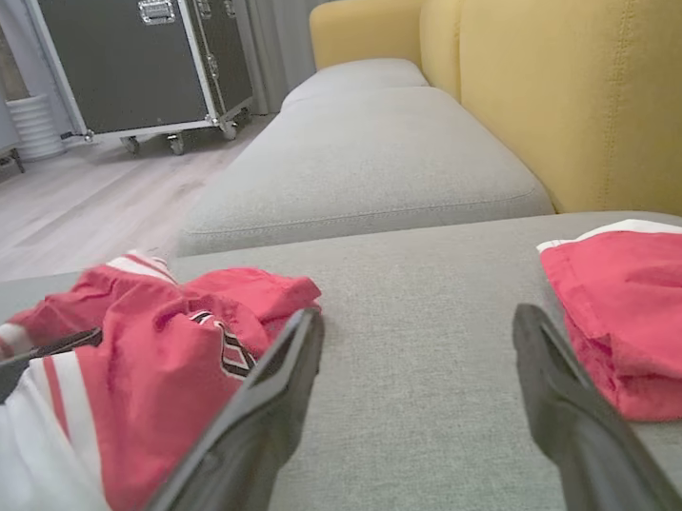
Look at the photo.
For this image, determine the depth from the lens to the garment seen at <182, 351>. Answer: 21.2 centimeters
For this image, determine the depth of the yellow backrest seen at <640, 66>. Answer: 50.5 centimeters
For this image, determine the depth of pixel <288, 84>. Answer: 364.5 centimeters
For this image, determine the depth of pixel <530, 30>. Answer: 77.4 centimeters
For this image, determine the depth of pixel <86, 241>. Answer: 173.0 centimeters
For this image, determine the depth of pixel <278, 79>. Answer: 363.3 centimeters
